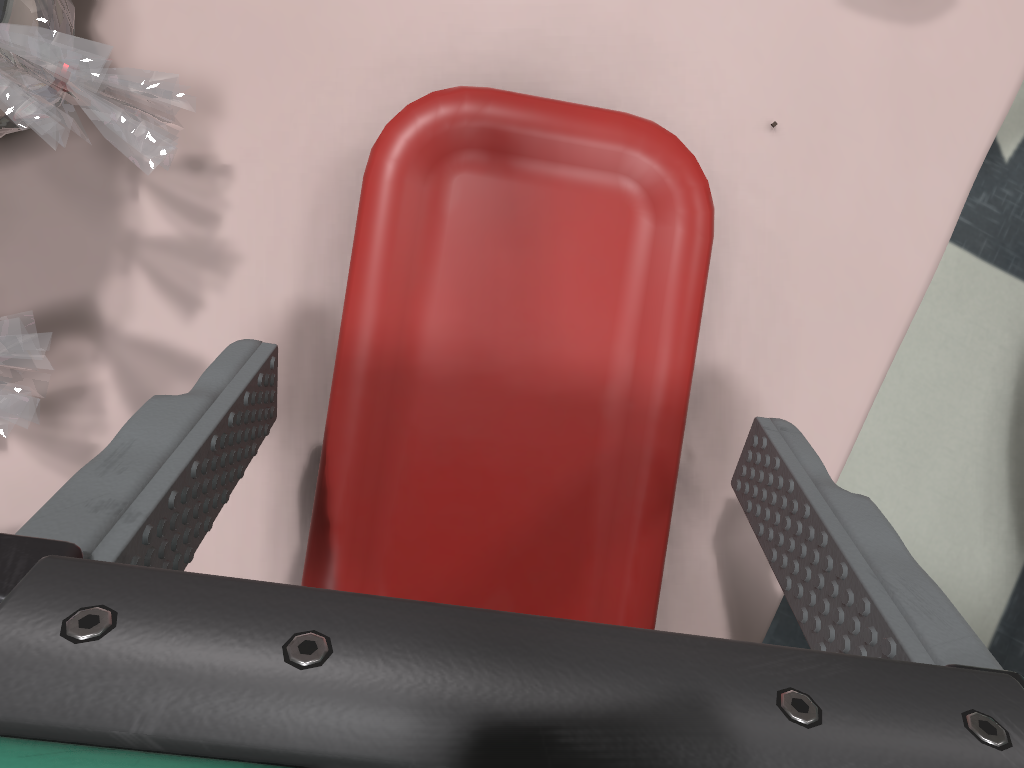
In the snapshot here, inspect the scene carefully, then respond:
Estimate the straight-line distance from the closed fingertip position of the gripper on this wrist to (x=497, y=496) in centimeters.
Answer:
3.6

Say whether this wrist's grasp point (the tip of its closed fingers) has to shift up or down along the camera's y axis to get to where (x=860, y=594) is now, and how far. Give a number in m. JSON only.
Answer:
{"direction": "down", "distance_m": 0.027}

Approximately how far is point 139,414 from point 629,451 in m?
0.12

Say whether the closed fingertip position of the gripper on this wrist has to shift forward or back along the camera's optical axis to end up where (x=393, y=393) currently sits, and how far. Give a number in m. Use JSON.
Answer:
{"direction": "forward", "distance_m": 0.025}

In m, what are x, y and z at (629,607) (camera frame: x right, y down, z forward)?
(0.032, 0.061, 0.191)

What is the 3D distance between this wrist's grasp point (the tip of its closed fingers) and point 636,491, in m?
0.05

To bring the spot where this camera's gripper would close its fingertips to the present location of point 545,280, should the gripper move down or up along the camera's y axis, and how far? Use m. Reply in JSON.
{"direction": "up", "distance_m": 0.036}

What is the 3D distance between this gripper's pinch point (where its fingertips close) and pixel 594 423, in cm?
3.7

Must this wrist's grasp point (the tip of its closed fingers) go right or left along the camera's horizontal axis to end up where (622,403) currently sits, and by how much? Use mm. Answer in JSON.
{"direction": "right", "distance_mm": 30}

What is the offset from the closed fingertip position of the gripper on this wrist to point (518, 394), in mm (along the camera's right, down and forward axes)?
(1, -5, 27)

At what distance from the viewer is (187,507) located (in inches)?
4.50

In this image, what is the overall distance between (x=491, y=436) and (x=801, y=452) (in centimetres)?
8.0

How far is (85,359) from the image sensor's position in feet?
0.66

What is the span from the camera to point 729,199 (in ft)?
0.72

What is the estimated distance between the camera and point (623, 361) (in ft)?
0.64

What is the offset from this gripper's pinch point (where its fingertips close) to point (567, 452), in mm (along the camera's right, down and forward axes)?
(15, 11, 28)

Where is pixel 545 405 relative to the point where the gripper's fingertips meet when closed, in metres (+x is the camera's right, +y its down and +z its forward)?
(0.008, -0.002, 0.028)

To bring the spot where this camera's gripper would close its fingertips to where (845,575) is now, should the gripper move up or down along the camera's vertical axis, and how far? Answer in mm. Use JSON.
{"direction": "down", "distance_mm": 25}

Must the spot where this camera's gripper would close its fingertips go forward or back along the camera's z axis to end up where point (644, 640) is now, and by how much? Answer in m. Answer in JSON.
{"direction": "back", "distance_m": 0.088}

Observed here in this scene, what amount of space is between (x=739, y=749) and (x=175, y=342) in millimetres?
189
